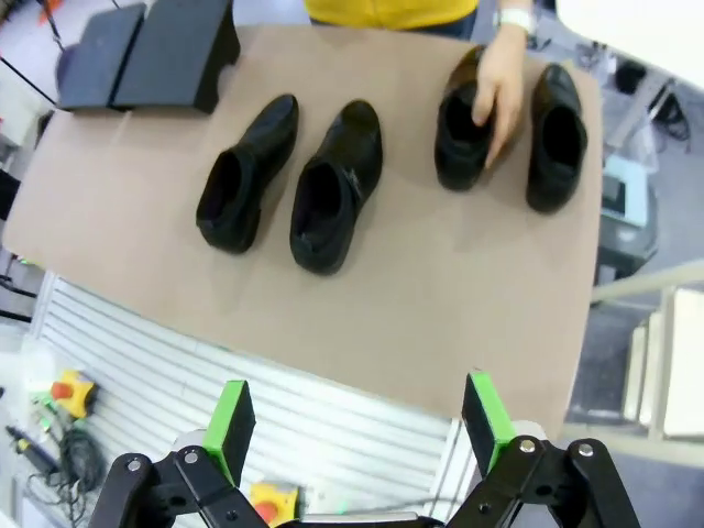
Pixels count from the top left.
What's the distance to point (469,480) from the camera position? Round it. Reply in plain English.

It's 23 inches away.

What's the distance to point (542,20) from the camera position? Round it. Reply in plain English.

It's 58 inches away.

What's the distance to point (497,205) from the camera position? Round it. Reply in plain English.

It's 21 inches away.

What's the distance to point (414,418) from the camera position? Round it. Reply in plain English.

It's 24 inches away.

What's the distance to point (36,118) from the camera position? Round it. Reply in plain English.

It's 87 inches away.

